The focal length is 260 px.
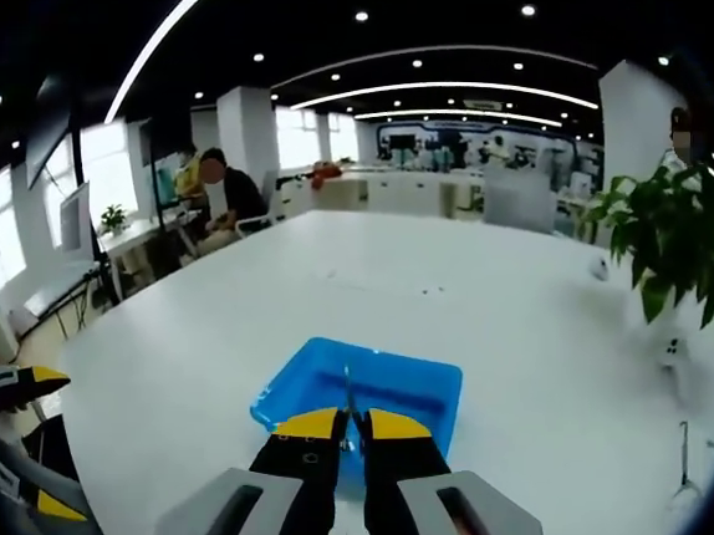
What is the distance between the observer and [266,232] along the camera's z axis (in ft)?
3.043

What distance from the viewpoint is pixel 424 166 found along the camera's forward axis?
5.109 m

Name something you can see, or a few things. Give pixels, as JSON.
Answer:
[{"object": "tweezers", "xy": [347, 393]}]

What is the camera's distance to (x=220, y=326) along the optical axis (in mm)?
401

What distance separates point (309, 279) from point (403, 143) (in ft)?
17.647

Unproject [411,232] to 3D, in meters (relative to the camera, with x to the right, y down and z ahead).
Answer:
(0.169, -0.111, 0.806)

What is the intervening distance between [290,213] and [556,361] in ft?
11.428

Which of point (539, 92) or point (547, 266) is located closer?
point (547, 266)

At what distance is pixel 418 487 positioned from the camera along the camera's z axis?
0.156ft

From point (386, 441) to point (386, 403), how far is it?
19.8 cm

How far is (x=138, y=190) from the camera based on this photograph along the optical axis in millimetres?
2968

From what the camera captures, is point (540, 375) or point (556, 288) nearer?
point (540, 375)

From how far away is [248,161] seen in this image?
11.822 feet

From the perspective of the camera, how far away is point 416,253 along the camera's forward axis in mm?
640

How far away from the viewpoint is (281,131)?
16.090 ft

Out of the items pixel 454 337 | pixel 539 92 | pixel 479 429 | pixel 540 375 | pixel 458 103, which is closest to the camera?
pixel 479 429

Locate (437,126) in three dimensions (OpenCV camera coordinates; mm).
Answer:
(1782, -3146, 5043)

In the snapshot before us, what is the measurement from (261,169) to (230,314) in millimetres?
4083
